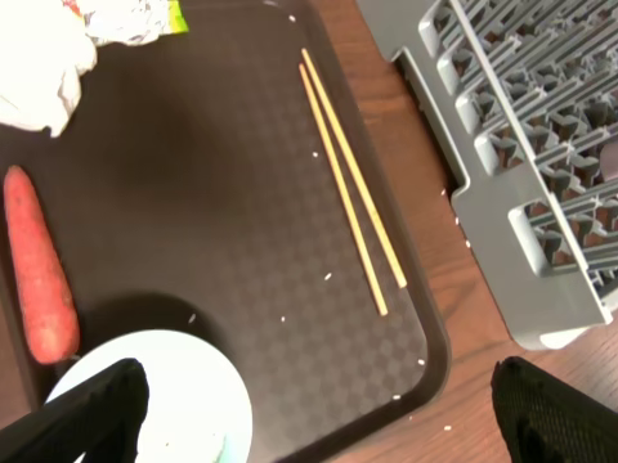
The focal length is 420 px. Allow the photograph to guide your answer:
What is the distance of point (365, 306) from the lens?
35.7 cm

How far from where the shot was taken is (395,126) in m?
0.417

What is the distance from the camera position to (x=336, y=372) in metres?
0.336

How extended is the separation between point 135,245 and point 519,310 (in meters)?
0.336

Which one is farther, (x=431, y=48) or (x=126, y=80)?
(x=431, y=48)

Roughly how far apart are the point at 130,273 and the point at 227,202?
0.296 ft

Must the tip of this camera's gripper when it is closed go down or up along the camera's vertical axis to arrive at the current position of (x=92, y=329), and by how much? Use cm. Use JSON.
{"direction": "down", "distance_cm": 3.4}

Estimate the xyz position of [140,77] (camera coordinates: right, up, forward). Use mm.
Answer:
(-138, 126, 346)

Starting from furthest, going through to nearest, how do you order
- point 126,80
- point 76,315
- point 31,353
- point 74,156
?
1. point 126,80
2. point 74,156
3. point 76,315
4. point 31,353

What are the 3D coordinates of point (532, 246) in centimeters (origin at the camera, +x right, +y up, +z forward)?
(19.3, -1.3, 35.3)

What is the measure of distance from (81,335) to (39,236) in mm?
72

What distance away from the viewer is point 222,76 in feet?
1.208

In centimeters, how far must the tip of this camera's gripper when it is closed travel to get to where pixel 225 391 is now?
20.1

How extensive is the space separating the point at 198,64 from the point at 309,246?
0.184 metres

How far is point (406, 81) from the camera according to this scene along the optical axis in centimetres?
43.4

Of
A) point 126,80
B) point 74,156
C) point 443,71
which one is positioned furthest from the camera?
point 443,71

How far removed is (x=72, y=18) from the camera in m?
0.317

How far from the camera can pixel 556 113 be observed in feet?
1.540

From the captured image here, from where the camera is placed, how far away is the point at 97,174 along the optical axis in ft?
1.044

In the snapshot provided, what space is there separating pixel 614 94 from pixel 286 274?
1.617 feet

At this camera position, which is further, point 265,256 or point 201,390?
point 265,256

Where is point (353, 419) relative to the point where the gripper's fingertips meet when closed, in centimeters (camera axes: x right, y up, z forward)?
(3.3, -11.7, 23.6)

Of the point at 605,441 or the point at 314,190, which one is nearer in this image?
the point at 605,441

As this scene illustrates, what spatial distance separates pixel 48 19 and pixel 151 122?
0.322 ft

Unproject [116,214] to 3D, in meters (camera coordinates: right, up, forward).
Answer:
(-0.143, 0.013, 0.316)

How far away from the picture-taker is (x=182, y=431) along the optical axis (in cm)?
28.0

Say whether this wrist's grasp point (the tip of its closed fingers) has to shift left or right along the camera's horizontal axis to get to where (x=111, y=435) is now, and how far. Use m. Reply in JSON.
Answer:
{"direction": "left", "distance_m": 0.041}
